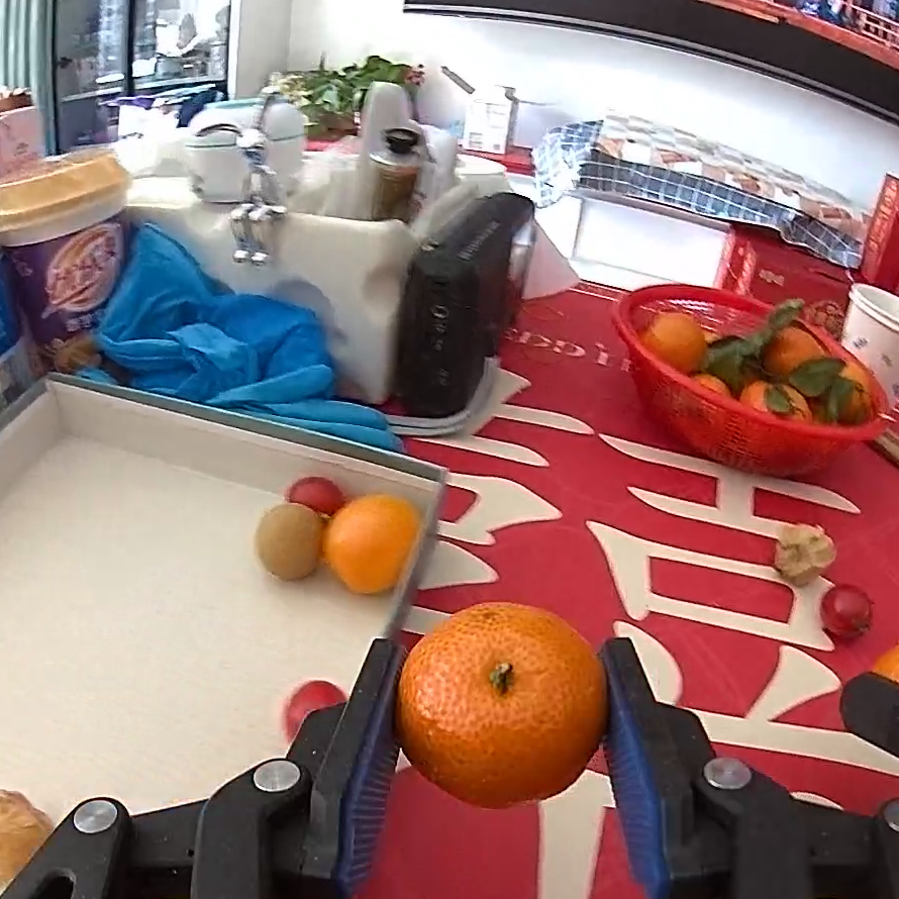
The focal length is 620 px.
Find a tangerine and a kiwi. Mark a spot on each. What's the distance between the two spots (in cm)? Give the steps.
Tangerine: pixel (502, 704), depth ≈ 9.3 cm
Kiwi: pixel (290, 542), depth ≈ 21.0 cm
Offset in the image plane ≈ 7.6 cm
Depth offset = 21.0 − 9.3 = 11.7 cm
Distance = √(offset in the image plane² + depth offset²) = √(7.6² + 11.7²) = 14.0 cm
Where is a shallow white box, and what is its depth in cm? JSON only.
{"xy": [40, 621], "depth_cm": 18.6}
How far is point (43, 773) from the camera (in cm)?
14.5
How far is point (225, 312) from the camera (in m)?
0.28
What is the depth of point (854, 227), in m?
1.32
